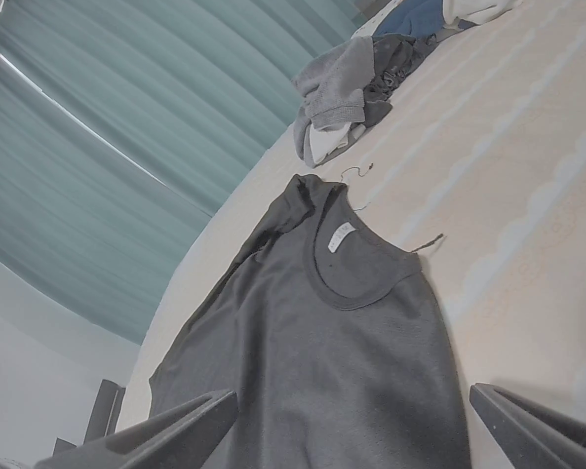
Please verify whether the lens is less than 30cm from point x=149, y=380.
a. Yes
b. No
b. No
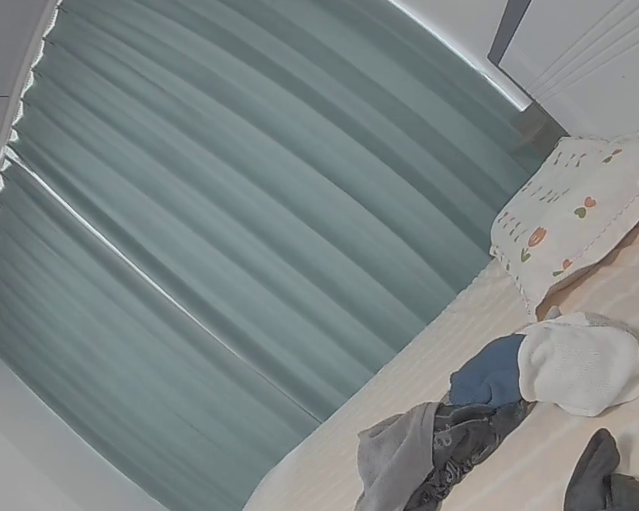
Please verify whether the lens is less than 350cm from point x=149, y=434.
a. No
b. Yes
b. Yes
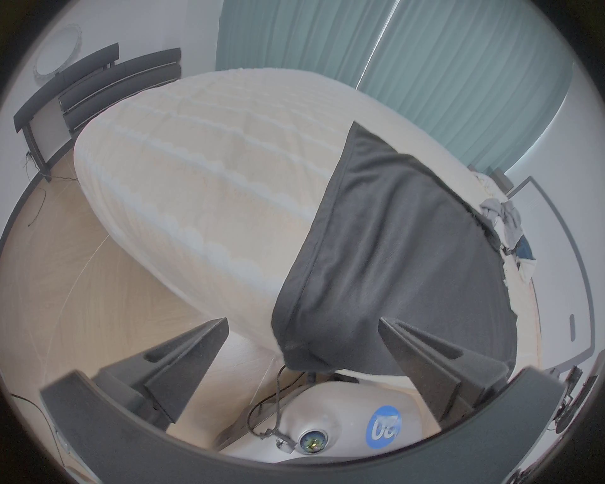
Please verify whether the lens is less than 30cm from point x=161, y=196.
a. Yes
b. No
a. Yes
